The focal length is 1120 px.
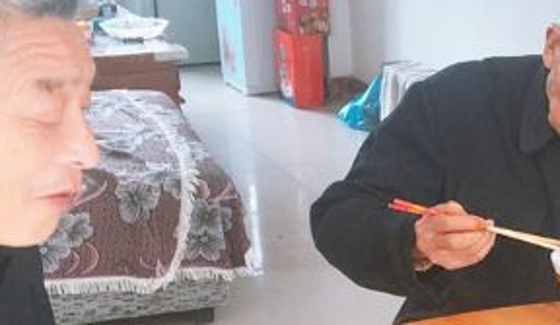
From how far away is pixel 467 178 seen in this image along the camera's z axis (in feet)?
6.54

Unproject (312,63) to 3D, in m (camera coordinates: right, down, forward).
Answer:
(0.18, -0.55, 6.25)

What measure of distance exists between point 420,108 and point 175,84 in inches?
129

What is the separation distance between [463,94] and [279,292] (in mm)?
1930

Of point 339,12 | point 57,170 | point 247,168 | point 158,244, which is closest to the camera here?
point 57,170

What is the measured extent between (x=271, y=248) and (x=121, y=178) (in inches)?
39.3

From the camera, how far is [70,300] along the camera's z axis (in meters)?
3.38

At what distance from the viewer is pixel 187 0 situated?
7.21 m

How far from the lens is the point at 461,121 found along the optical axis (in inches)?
79.0

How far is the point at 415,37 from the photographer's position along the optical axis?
228 inches

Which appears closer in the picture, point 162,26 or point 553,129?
point 553,129

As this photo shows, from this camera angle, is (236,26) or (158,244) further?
(236,26)

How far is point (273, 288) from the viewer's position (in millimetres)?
3874

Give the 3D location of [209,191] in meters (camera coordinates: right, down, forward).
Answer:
(-0.21, 0.09, 3.45)

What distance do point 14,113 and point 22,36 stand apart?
0.07 meters

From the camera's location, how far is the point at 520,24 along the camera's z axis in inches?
183

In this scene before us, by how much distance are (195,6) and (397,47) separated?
1.72 meters

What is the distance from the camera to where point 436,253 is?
1.71m

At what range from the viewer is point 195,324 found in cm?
360

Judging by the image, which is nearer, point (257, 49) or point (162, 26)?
point (162, 26)

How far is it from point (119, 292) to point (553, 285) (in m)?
1.75

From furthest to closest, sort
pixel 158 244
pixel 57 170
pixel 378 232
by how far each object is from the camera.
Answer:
pixel 158 244, pixel 378 232, pixel 57 170

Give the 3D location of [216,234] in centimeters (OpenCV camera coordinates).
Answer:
(-19, 22, 345)
